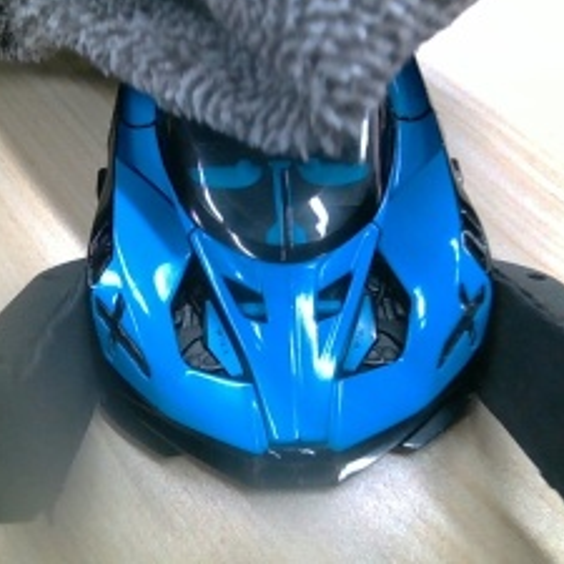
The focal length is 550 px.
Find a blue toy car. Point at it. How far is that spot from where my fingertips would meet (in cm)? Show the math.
Where the fingertips would meet: pixel (280, 294), depth ~ 11.2 cm
Blue toy car: pixel (292, 287), depth ~ 7.7 cm
Forward = object depth - fingertip depth = 7.7 - 11.2 = -3.5 cm
Right of the fingertips ~ -0.1 cm
Down from the fingertips ~ -0.3 cm
Distance = sqrt(forward**2 + right**2 + down**2) = sqrt((-3.5)**2 + (-0.1)**2 + (-0.3)**2) = 3.5 cm
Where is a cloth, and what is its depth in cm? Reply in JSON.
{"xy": [266, 46], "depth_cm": 9.0}
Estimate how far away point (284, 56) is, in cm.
8.8
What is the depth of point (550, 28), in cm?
15.5
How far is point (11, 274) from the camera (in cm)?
11.6
